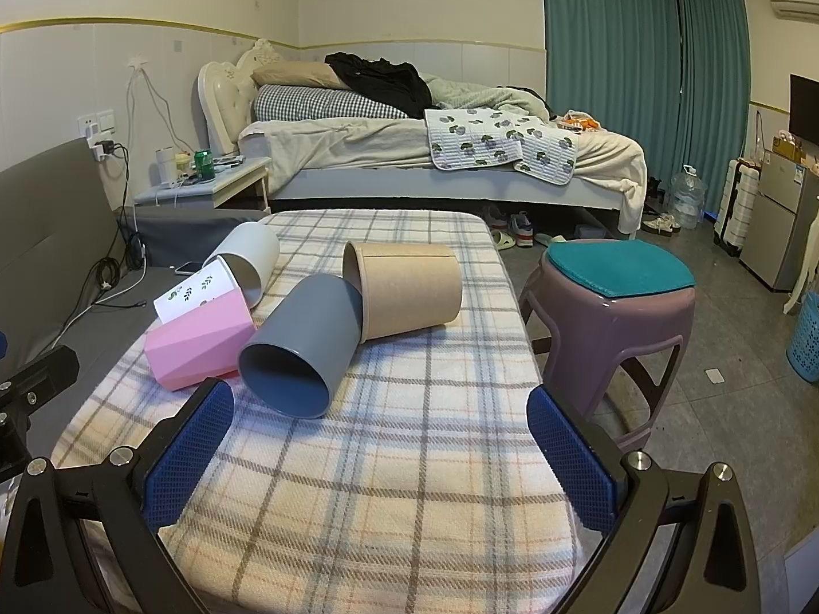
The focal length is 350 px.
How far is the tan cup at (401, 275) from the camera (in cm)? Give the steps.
Physical size ≈ 7.3 cm
Edges: (394, 243), (414, 329)
Size in pixels = √((414 − 394)² + (329 − 243)²) = 88 px
Distance from the camera = focal length × physical size ÷ size in pixels = 350 × 7.3 ÷ 88 = 29.0 cm
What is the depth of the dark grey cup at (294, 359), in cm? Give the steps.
Physical size ≈ 11.3 cm
Edges: (271, 407), (336, 276)
Size in pixels = √((336 − 271)² + (407 − 276)²) = 146 px
Distance from the camera = focal length × physical size ÷ size in pixels = 350 × 11.3 ÷ 146 = 27.1 cm
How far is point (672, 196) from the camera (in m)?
1.97
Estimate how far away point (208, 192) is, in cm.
102.6
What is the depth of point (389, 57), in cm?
250.0
